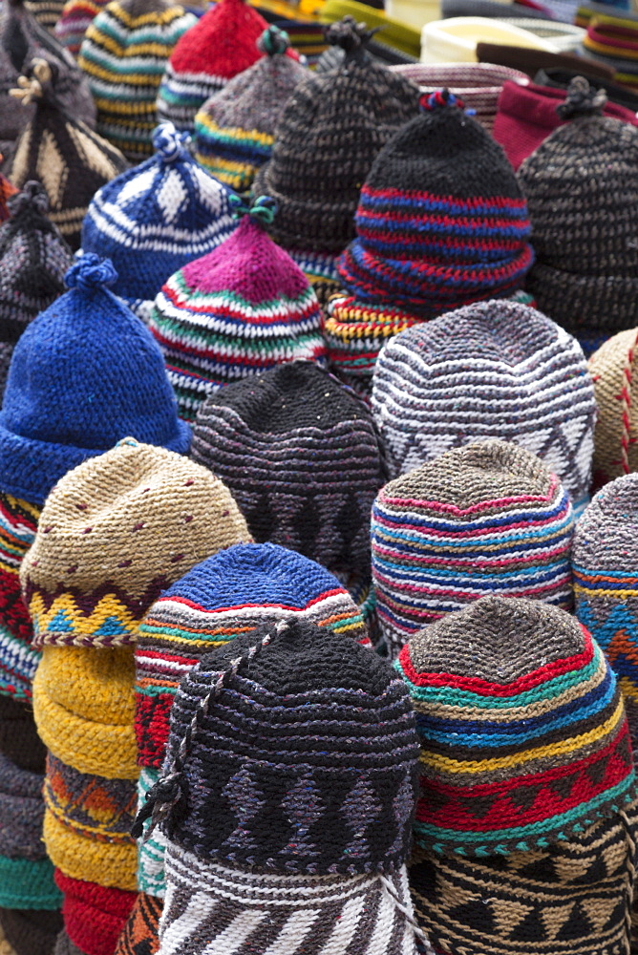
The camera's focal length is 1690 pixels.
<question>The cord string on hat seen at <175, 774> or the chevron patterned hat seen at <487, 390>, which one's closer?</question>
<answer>cord string on hat</answer>
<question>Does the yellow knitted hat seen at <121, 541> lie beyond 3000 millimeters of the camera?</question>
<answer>No</answer>
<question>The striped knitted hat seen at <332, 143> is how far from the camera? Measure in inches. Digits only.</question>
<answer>78.0</answer>
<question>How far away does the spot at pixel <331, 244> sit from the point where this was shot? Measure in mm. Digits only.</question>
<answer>2039</answer>
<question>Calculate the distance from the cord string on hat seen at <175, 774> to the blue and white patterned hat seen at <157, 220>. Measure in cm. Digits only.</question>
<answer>88.9</answer>
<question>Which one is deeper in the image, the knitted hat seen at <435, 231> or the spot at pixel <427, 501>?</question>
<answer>knitted hat seen at <435, 231></answer>
